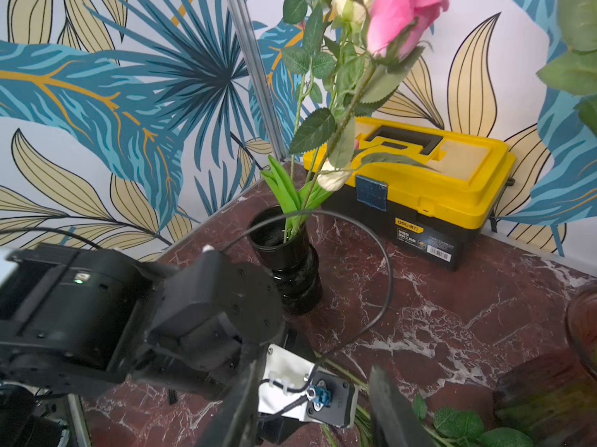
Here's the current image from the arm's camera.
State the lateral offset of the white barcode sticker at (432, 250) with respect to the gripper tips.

221mm right.

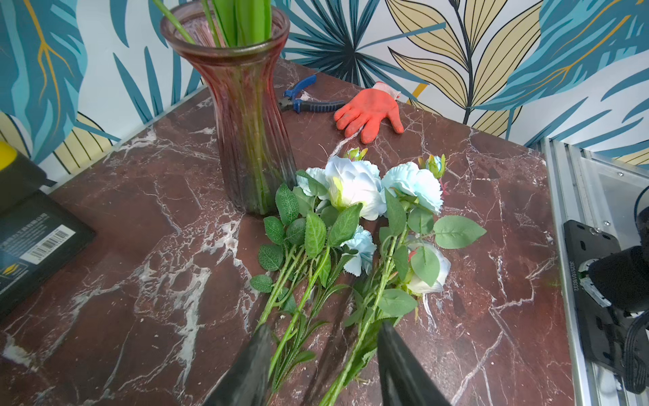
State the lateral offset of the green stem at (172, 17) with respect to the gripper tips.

115mm left.

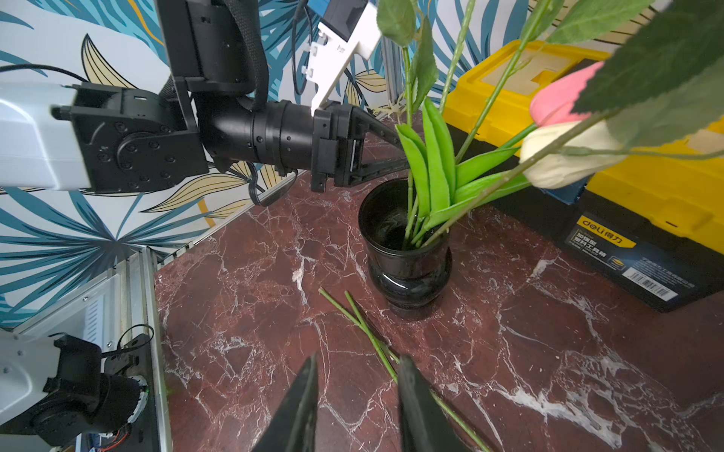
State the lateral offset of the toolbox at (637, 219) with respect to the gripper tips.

286mm right.

